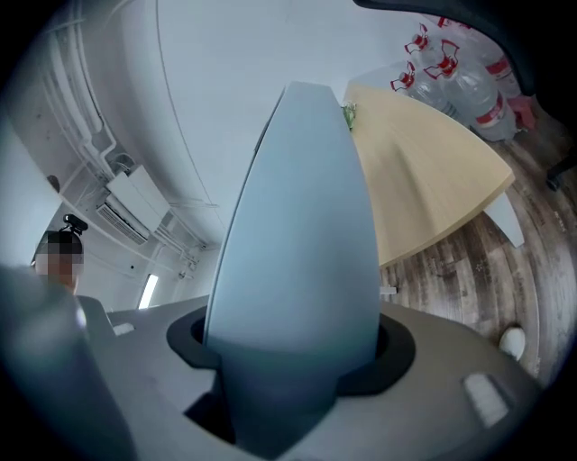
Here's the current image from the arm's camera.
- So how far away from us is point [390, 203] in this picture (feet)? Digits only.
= 0.9
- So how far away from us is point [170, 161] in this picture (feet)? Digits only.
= 4.3
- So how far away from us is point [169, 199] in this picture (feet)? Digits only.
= 6.8
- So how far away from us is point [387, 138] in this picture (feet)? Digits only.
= 0.9
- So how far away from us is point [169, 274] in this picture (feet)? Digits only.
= 8.5
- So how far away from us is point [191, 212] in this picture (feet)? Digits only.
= 7.7
